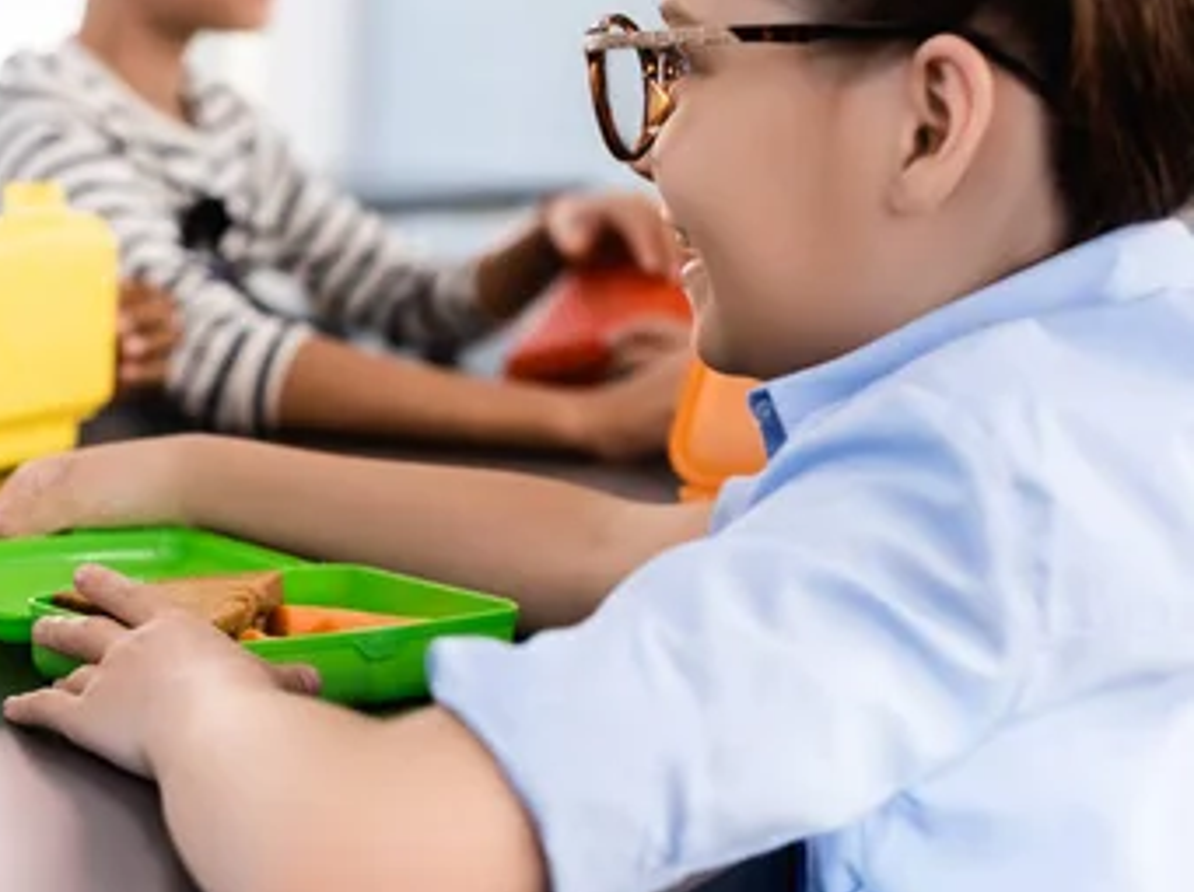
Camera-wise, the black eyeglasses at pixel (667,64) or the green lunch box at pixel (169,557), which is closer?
black eyeglasses

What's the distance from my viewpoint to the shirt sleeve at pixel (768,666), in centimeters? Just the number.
90.2

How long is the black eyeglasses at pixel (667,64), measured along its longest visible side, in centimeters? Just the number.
13.8

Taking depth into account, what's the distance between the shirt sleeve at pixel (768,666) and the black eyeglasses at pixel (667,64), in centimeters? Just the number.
21.8

